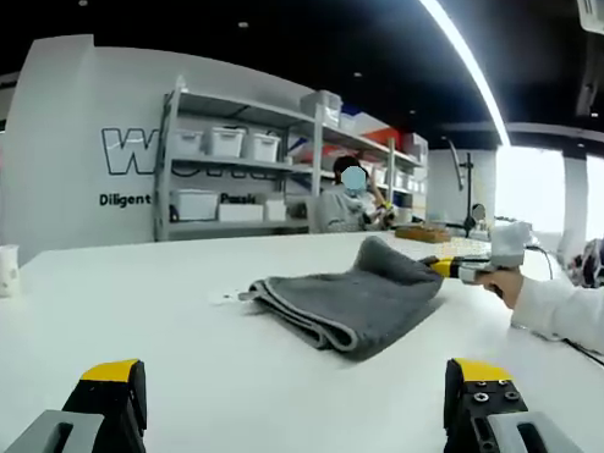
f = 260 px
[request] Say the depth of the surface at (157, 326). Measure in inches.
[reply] About 10.4 inches.
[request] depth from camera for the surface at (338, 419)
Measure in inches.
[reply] About 5.9 inches.
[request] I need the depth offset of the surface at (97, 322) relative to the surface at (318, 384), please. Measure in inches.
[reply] About 1.7 inches.
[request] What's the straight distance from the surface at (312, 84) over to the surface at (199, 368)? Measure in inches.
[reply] About 150.2 inches.
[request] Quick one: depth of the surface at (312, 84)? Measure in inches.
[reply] About 131.0 inches.
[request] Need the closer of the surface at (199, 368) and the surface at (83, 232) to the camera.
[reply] The surface at (199, 368).
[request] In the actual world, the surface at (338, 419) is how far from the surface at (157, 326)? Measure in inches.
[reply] About 9.3 inches.
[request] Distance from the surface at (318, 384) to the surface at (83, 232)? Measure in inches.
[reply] About 101.0 inches.
